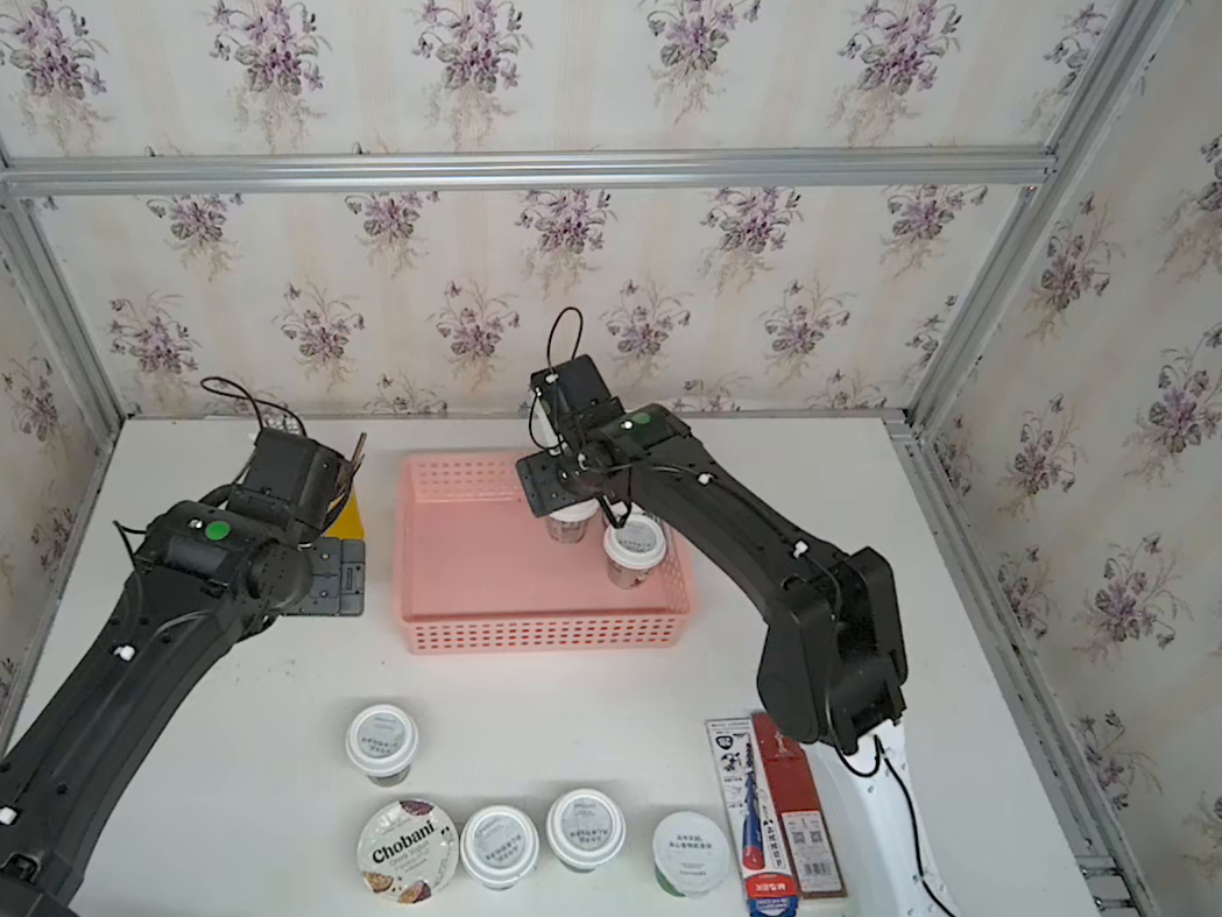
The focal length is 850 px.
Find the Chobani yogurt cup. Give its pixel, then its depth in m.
(408, 850), 0.799 m
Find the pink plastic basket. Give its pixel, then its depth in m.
(471, 580), 1.046 m
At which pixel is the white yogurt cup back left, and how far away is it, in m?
(382, 742), 0.848 m
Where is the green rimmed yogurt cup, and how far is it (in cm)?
(691, 852), 78.8 cm
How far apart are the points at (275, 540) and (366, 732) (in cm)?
36.0
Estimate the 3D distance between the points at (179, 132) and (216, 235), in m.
0.131
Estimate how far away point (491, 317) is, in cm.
115.9
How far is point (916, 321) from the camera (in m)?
1.165
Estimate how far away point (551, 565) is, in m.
1.068
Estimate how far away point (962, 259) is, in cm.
107.3
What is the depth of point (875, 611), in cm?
59.6
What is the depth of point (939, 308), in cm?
114.5
